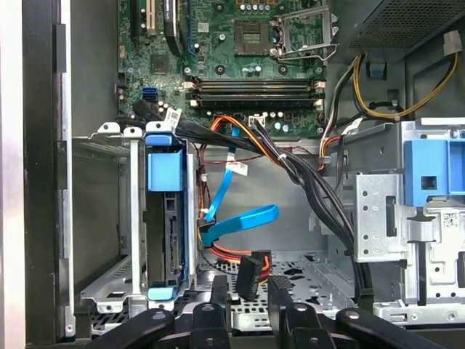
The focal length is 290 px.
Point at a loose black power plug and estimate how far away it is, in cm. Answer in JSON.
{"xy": [247, 270], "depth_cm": 17.9}
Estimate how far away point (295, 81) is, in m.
0.338
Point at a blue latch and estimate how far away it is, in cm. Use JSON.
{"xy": [429, 170], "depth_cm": 19.1}
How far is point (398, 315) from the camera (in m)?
0.193
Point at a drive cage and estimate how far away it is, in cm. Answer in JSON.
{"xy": [109, 283], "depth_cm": 22.7}
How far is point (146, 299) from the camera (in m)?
0.199
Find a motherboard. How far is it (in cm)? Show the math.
Location: (239, 51)
Endpoints: (119, 69), (324, 69)
Size in pixels = 324 − 119 = 205 px
True size ≈ 24.3 cm
Distance from the camera = focal length × true size ÷ size in pixels = 290 × 24.3 ÷ 205 = 34.4 cm
